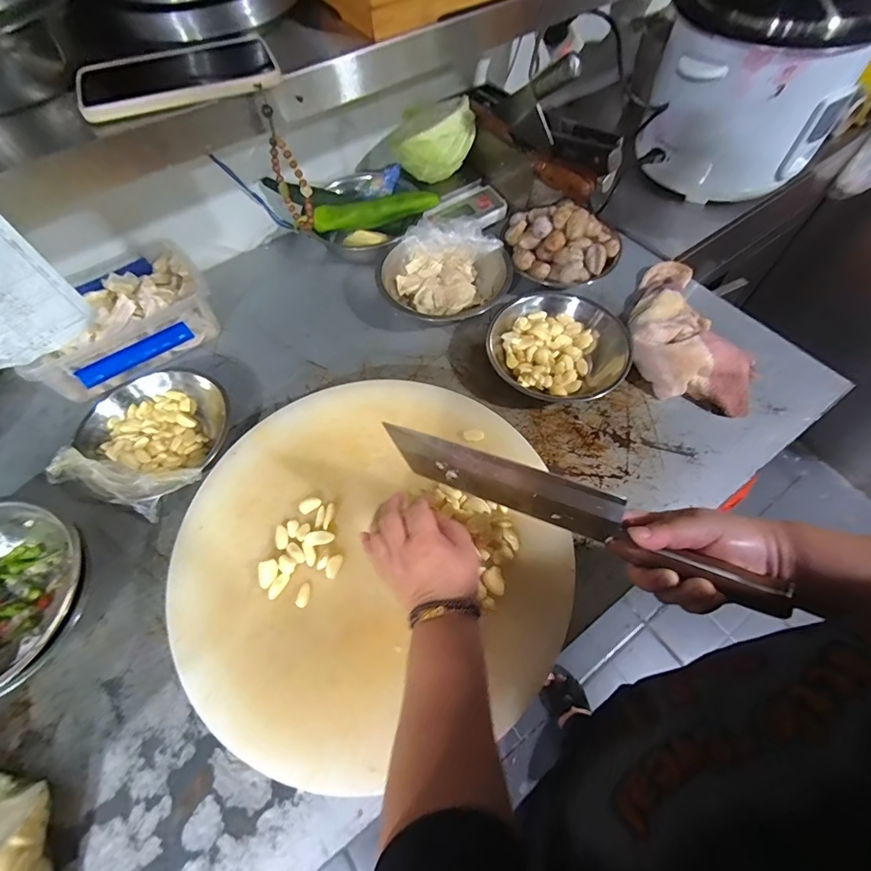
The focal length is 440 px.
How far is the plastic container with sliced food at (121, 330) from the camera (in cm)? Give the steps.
Edges: (16, 372), (202, 279)
Physical size ≈ 30.6 cm
Size in the image = √((202 - 16)² + (372 - 279)²) = 208 px
Depth = focal length · physical size / size in the image = 440 · 30.6 / 208 = 64.7 cm
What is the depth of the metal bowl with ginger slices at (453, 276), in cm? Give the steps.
Edges: (378, 271), (513, 271)
Physical size ≈ 21.2 cm
Size in the image = 513 - 378 = 135 px
Depth = focal length · physical size / size in the image = 440 · 21.2 / 135 = 69.1 cm
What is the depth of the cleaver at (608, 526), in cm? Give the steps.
Edges: (385, 430), (793, 598)
Physical size ≈ 36.3 cm
Size in the image = √((793 - 385)² + (598 - 430)²) = 441 px
Depth = focal length · physical size / size in the image = 440 · 36.3 / 441 = 36.2 cm
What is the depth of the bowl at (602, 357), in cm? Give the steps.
Edges: (485, 347), (631, 347)
Physical size ≈ 20.6 cm
Size in the image = 631 - 485 = 146 px
Depth = focal length · physical size / size in the image = 440 · 20.6 / 146 = 62.1 cm
